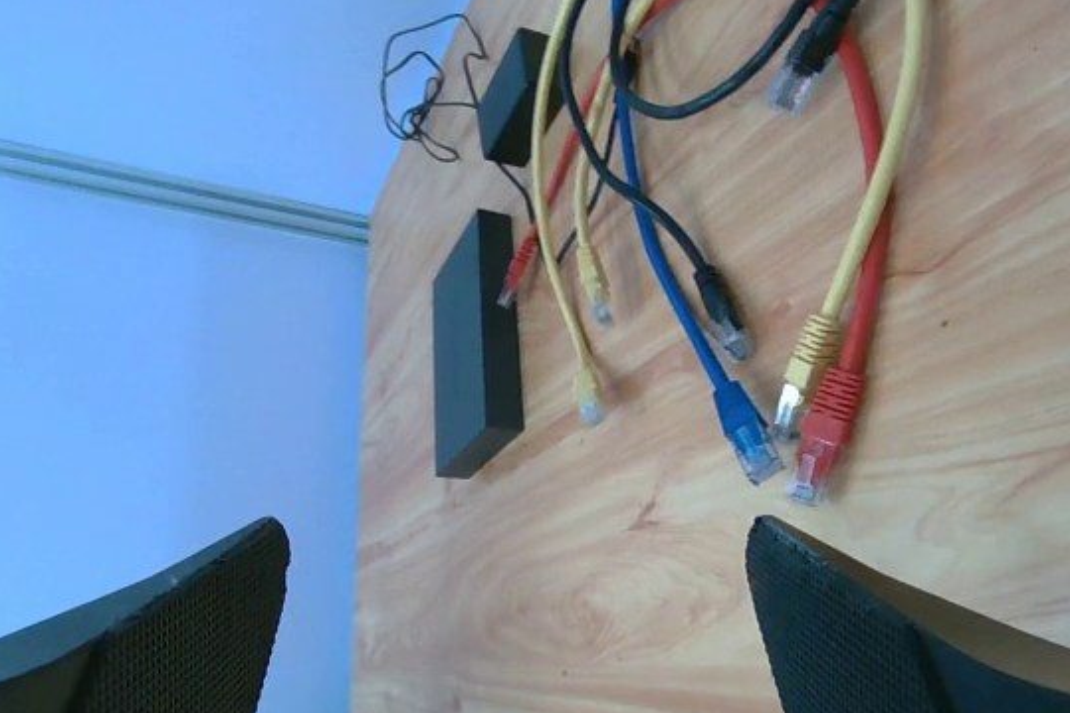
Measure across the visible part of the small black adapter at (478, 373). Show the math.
Actual size ≈ 16.9 cm
Opposite edges: (478, 210), (478, 468)
Size in the image = 468 - 210 = 258 px
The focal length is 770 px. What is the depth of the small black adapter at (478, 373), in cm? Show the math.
Depth = focal length · actual size / size in the image = 770 · 16.9 / 258 = 50.4 cm
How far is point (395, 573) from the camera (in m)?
0.679
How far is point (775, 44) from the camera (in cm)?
26.1
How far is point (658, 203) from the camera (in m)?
0.339
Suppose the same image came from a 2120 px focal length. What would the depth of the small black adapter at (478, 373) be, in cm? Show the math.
Depth = focal length · actual size / size in the image = 2120 · 16.9 / 258 = 138.9 cm
